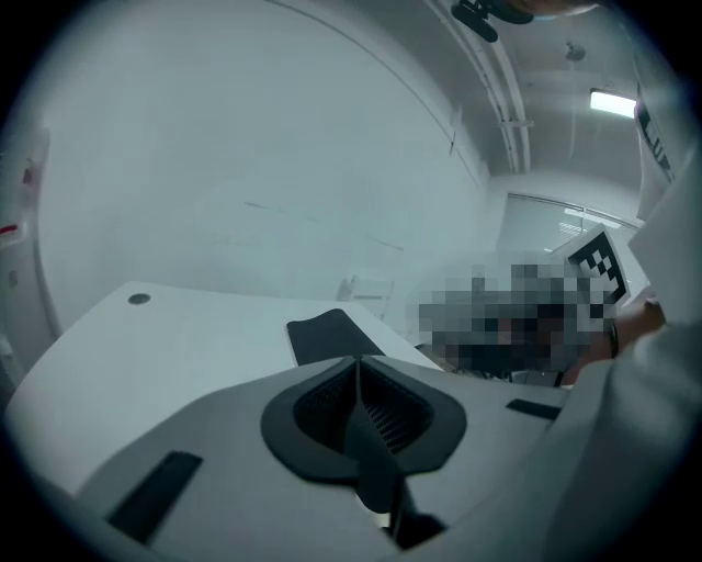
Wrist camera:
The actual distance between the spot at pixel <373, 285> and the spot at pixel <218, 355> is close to 86 cm.
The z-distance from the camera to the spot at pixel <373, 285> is 102 cm.
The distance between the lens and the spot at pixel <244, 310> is 45 cm.
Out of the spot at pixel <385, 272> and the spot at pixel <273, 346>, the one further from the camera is the spot at pixel <385, 272>.
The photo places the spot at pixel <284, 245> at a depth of 68 cm.
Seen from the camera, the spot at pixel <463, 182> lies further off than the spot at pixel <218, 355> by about 109 cm.
